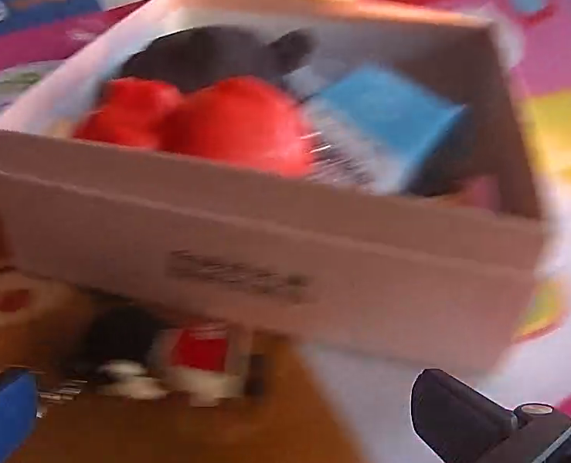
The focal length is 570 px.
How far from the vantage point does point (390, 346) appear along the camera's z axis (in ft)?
0.655

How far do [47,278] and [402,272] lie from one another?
0.142 meters

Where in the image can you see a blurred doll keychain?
[168, 356]

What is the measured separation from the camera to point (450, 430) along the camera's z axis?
4.36 inches

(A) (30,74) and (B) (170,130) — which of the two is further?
(A) (30,74)

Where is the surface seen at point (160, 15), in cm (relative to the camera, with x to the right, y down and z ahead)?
(-6.8, -12.3, 30.4)

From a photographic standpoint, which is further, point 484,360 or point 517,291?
point 484,360

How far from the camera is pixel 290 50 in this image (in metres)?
0.260

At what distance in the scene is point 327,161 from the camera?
22.1 centimetres

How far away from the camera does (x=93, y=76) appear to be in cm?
24.7

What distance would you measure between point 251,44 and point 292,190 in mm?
110

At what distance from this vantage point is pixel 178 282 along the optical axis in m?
0.203

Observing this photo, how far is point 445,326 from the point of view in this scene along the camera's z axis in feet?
0.616

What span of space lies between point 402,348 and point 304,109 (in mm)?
105

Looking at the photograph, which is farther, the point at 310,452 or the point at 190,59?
the point at 190,59

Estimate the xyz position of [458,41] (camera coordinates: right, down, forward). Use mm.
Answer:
(102, -109, 310)

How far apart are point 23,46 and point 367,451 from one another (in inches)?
14.40

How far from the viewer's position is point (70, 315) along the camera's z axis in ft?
0.686
